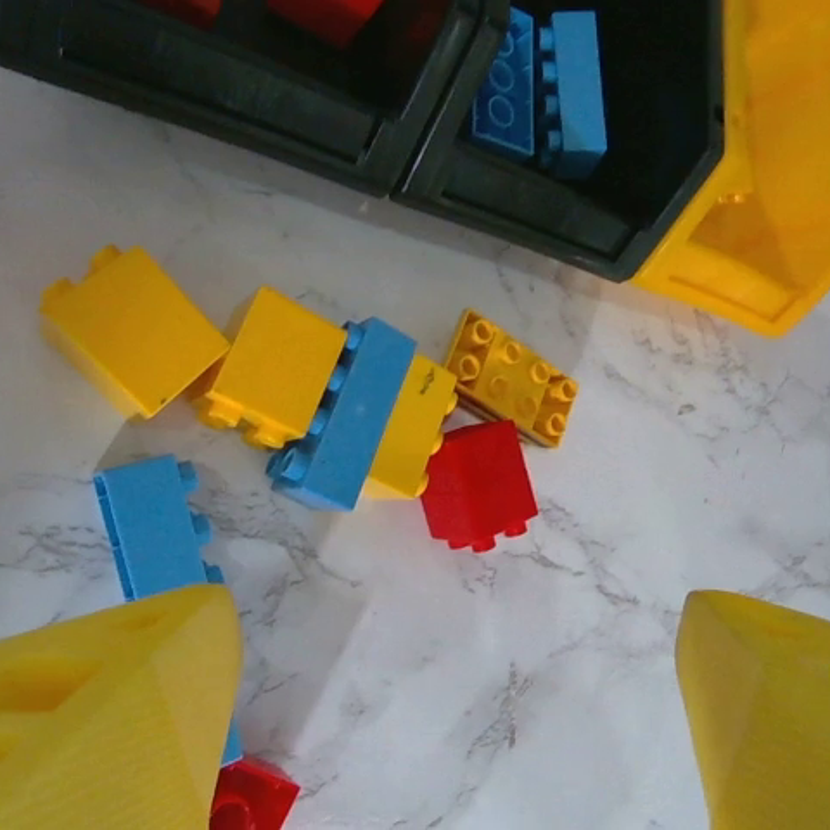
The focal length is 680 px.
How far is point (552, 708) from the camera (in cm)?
29.3
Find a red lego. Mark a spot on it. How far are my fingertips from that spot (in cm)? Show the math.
Where the fingertips would meet: at (459, 623), depth ≈ 9.5 cm
Red lego: at (479, 497), depth ≈ 24.5 cm
Forward = object depth - fingertip depth = 24.5 - 9.5 = 15.0 cm
Right of the fingertips ≈ 0.9 cm
Down from the fingertips ≈ 0.1 cm
Straight-line distance = √(forward² + right² + down²) = √(15.0² + 0.9² + 0.1²) = 15.0 cm
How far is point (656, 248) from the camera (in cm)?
29.5
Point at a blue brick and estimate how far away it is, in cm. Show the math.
Position in the image: (571, 95)
Opposite edges: (542, 95), (602, 95)
Apparent span = 602 - 542 = 60 px
Actual span ≈ 2.6 cm
Distance = focal length · actual span / apparent span = 680 · 2.6 / 60 = 29.5 cm
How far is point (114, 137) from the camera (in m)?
0.219
